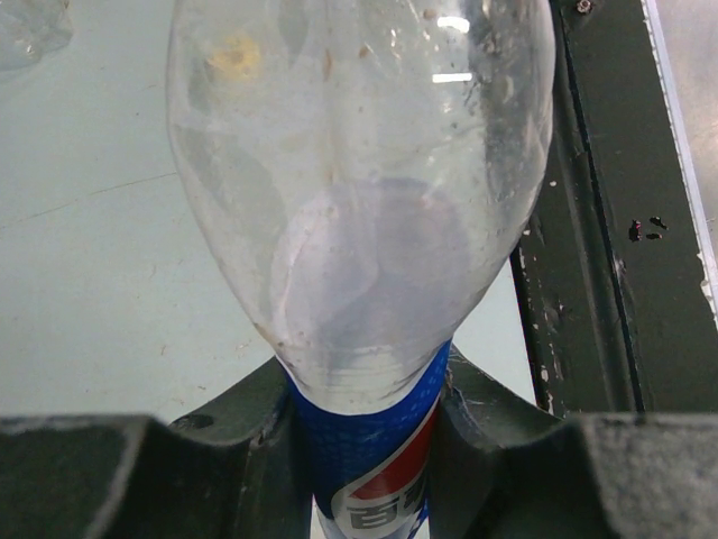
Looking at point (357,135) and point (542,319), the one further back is point (542,319).
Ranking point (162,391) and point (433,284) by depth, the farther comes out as point (162,391).
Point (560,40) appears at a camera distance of 33.0 cm.
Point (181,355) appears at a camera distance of 33.1 cm.
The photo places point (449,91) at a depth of 6.7 cm.
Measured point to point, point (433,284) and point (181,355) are 29.5 cm apart.
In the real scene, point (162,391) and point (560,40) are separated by 36.5 cm, point to point.
